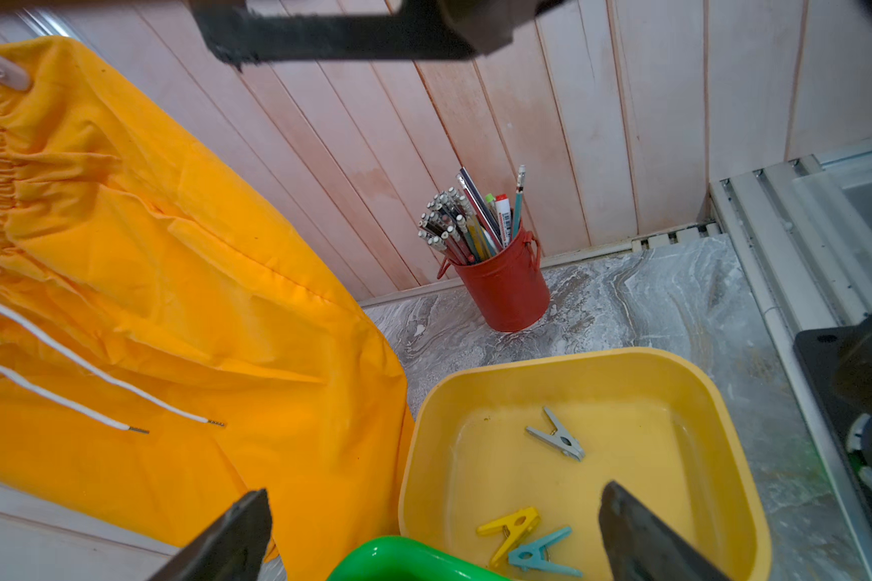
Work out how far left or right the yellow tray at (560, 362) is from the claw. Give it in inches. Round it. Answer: Probably 4 in right.
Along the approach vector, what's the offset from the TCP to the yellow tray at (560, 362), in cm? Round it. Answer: Around 19 cm to go.
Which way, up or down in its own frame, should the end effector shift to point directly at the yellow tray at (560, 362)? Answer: It's down.
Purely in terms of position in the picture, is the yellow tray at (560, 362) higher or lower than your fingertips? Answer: The yellow tray at (560, 362) is higher in the picture.
